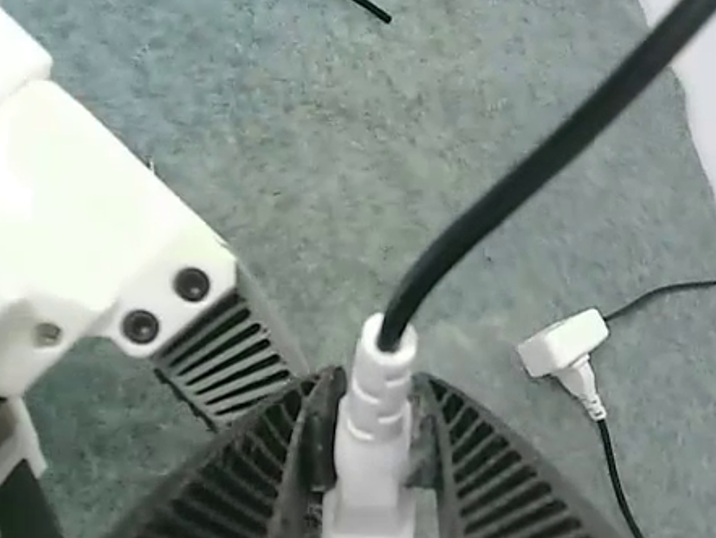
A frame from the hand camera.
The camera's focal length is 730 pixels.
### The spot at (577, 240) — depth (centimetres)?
45.7 cm

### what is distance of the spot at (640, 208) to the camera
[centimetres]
48.8 cm

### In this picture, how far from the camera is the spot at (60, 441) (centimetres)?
31.6 cm

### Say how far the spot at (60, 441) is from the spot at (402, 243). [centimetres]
19.3 cm

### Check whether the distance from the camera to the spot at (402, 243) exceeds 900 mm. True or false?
False

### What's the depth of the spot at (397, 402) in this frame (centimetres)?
10.1 cm

